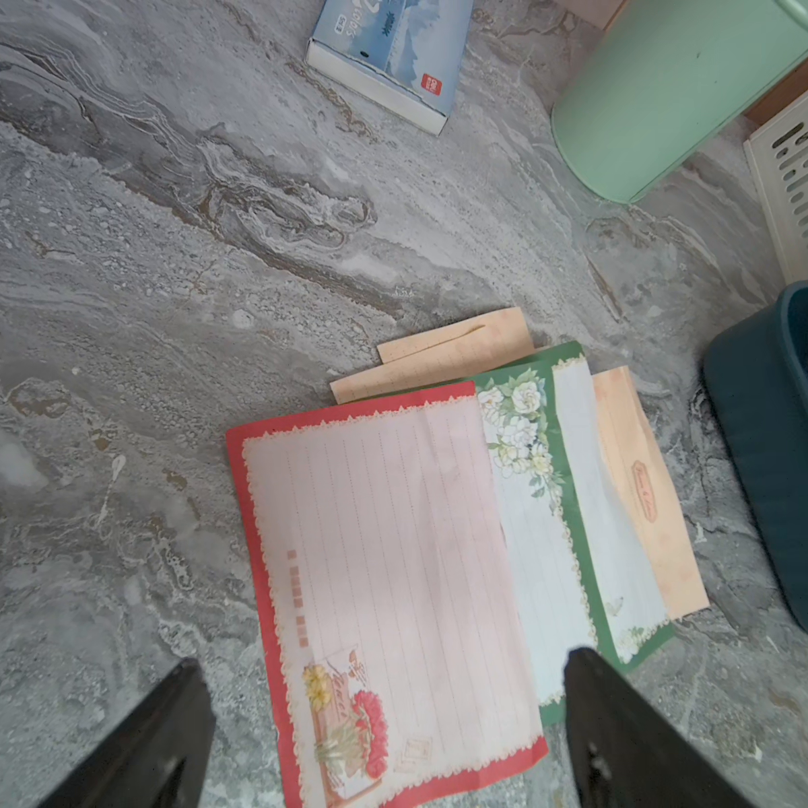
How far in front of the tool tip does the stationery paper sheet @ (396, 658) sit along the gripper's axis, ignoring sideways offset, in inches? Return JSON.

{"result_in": 3.1}

